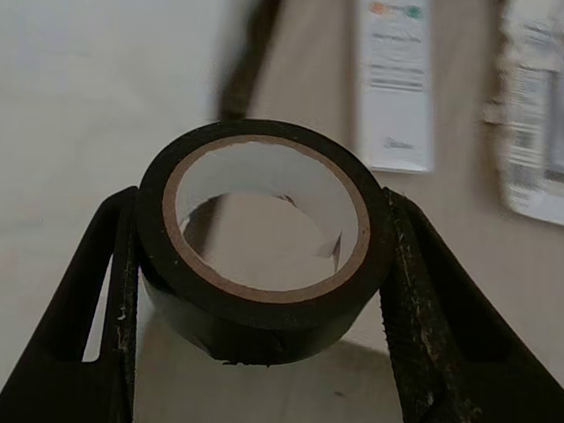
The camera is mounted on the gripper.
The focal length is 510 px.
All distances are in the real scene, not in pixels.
Euclidean the spot at [357, 43]–the spot at [244, 43]	79mm
camera depth of the spot at [244, 43]	356mm
the spot at [351, 421] distance from viewpoint	895mm
the spot at [300, 262] z-depth	335mm
distance from the spot at [38, 28] to the spot at [300, 262]	209mm
distance from camera to the spot at [244, 264]	326mm
